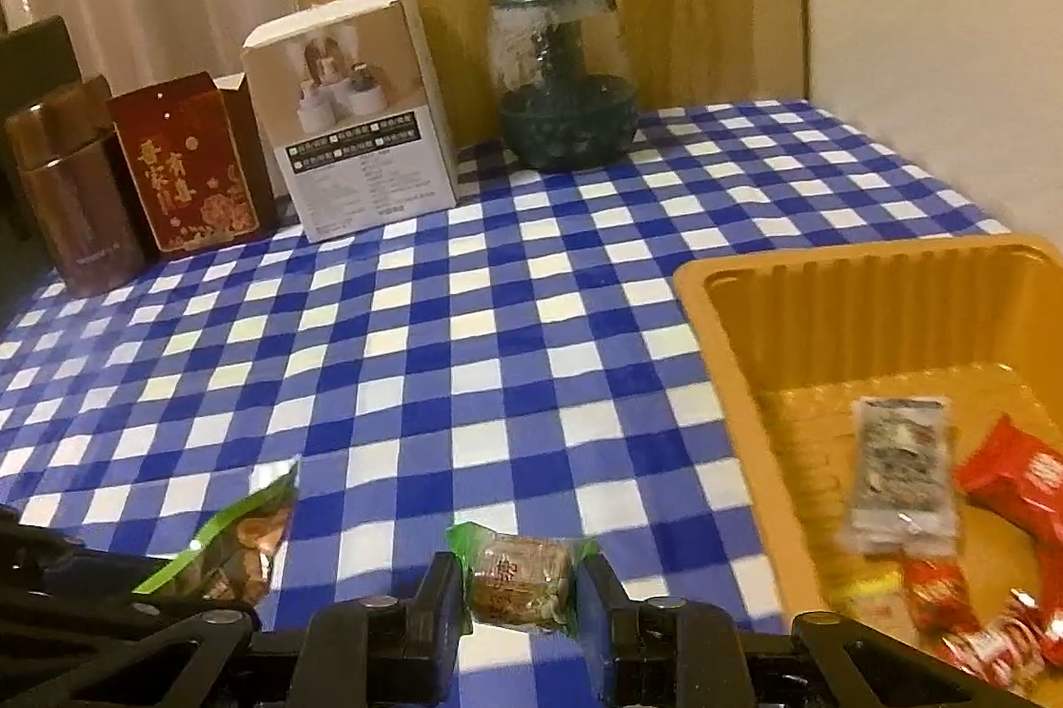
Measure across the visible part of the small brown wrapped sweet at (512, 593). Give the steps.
Real size ≈ 2.0 cm
Edge pixels: (507, 627), (522, 535)
Size in pixels = √((522 - 507)² + (627 - 535)²) = 93 px
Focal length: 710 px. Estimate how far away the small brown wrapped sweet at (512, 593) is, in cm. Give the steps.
Distance from the camera = focal length × real size / size in pixels = 710 × 2.0 / 93 = 15.3 cm
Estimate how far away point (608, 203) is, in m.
0.54
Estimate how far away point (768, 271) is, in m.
0.31
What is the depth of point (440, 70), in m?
0.63
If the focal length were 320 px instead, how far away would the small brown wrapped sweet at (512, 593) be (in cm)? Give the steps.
Distance from the camera = focal length × real size / size in pixels = 320 × 2.0 / 93 = 6.9 cm
